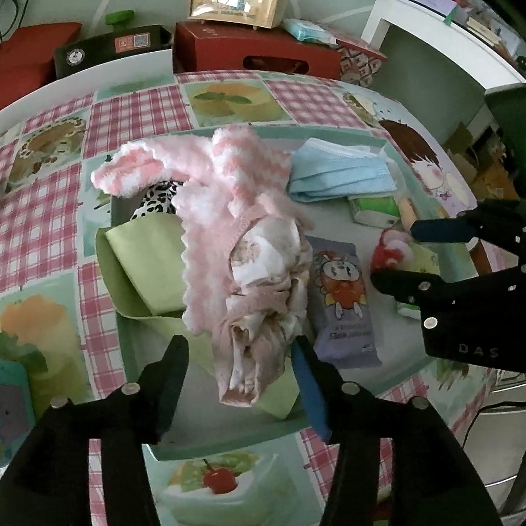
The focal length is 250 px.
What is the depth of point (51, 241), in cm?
16.5
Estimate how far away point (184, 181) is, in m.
0.139
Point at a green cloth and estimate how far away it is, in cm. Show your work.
Position in the image: (148, 245)
Edge pixels: (138, 217), (177, 311)
Size in the image = √((177 − 138)² + (311 − 217)²) = 102 px
True size ≈ 5.5 cm
Distance from the camera = focal length × true size ÷ size in the image = 250 × 5.5 ÷ 102 = 13.5 cm
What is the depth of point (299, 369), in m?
0.099
